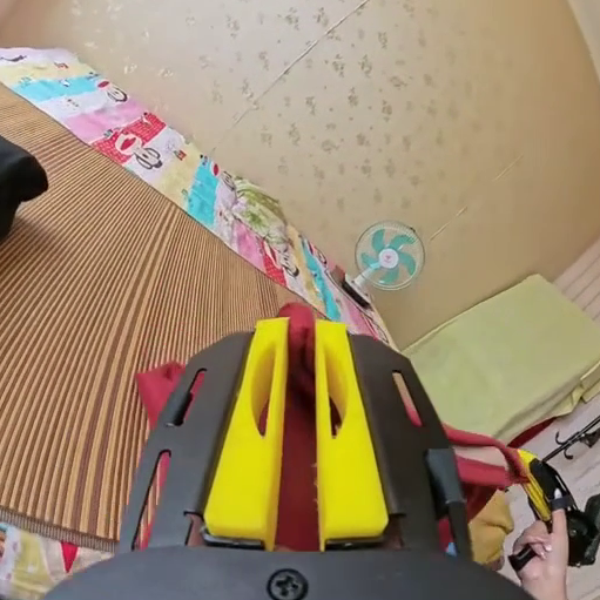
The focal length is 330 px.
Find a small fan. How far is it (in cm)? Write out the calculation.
Location: (390, 256)
Edges: (356, 258), (423, 258)
Span in pixels = 423 - 356 = 67 px
Actual span ≈ 41.8 cm
Depth = focal length * actual span / span in pixels = 330 * 41.8 / 67 = 205.9 cm
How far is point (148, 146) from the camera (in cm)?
115.8
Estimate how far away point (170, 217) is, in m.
0.934
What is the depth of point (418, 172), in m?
1.974
